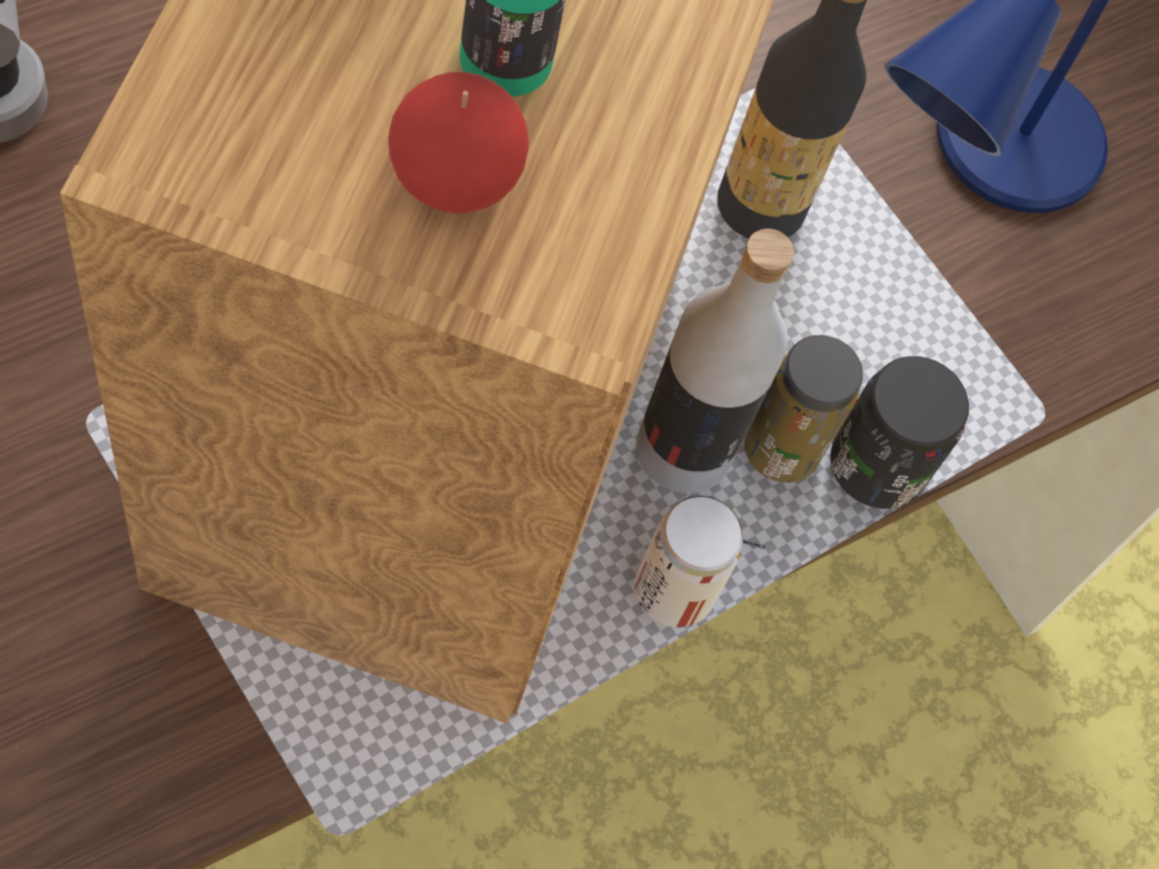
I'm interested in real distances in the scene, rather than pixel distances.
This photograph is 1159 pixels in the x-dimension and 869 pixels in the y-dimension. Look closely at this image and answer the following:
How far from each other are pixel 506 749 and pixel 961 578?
64.1 cm

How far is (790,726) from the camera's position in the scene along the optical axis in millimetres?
2407

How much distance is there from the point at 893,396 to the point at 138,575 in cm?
55.5

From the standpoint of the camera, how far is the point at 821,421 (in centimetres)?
139.0

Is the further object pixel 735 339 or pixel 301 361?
pixel 735 339

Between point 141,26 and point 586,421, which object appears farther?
point 141,26

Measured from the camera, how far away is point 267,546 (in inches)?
48.50

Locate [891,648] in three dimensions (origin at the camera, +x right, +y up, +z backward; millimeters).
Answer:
(398, -272, -2469)

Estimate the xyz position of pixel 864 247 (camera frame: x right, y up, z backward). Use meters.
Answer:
(0.235, 0.154, -1.597)

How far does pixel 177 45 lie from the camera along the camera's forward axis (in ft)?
3.148

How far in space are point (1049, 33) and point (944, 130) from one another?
0.458 metres

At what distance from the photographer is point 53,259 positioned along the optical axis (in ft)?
4.902

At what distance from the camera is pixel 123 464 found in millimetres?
1191

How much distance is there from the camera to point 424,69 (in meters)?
0.973

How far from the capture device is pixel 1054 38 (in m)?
1.718

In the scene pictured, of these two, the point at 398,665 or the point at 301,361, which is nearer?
the point at 301,361

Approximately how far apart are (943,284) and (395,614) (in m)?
0.583

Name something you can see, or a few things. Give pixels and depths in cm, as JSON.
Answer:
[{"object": "jar", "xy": [804, 408], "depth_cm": 138.6}]
